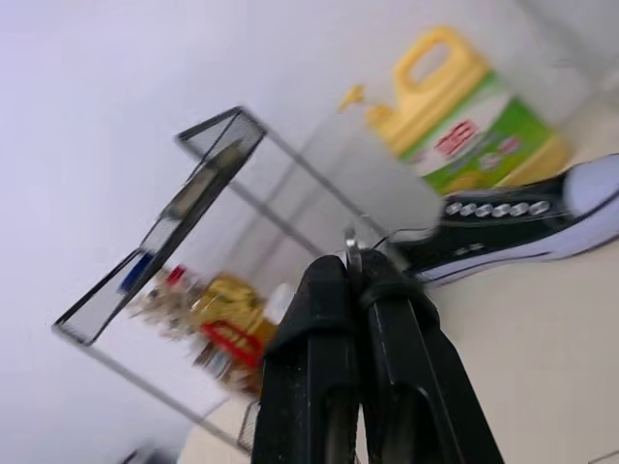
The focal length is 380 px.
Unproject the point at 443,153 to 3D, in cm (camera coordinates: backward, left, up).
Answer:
(-45.8, -16.7, 9.5)

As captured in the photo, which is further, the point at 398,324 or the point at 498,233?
the point at 498,233

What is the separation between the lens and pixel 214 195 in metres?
0.427

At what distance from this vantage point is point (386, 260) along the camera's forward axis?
86 millimetres

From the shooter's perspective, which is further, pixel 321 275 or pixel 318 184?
pixel 318 184

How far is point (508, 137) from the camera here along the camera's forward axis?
43.5 cm

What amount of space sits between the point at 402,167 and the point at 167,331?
1.541 feet

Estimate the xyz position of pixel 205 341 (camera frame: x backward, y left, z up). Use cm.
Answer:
(-52.1, 13.6, -15.0)

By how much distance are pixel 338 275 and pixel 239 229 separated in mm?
594

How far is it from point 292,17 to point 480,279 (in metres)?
0.412

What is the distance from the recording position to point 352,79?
1.734ft

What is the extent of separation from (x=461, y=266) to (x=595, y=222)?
15.1cm

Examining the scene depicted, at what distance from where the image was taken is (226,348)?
20.36 inches

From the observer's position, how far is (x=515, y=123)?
42.9cm

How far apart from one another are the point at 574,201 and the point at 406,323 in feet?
1.149

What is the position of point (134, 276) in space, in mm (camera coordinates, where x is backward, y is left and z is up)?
(-460, 206, -54)

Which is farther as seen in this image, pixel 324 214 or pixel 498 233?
pixel 324 214

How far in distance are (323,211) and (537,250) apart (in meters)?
0.330

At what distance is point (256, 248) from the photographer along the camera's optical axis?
0.677 m

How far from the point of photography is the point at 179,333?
2.083ft

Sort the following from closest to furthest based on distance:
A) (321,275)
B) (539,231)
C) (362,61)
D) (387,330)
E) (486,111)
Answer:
(387,330) < (321,275) < (539,231) < (486,111) < (362,61)

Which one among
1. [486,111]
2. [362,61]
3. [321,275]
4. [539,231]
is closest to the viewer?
[321,275]

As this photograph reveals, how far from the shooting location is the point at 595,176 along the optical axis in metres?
0.328
